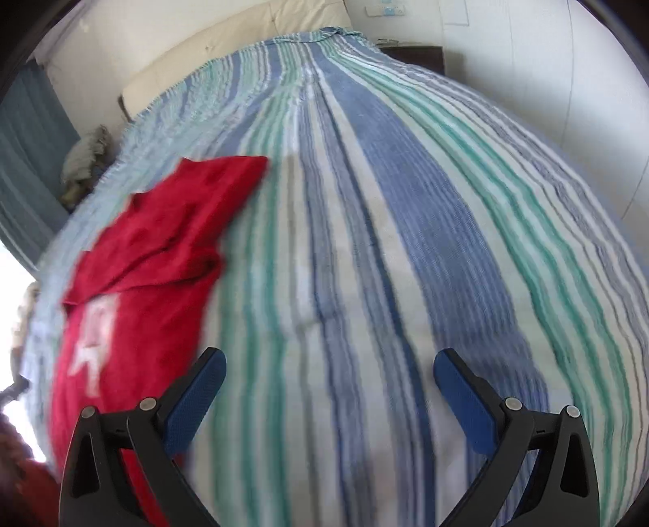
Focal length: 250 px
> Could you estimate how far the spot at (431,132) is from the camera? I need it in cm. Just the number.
19.7
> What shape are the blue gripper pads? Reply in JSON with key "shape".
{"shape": "rectangular"}
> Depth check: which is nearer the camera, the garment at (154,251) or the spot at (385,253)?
spot at (385,253)
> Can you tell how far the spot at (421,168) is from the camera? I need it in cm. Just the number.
17.7
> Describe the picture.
An open black gripper with blue pads is over a bed with a striped cover, where a folded red garment lies on the left side.
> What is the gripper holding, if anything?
Nothing, it's open and empty
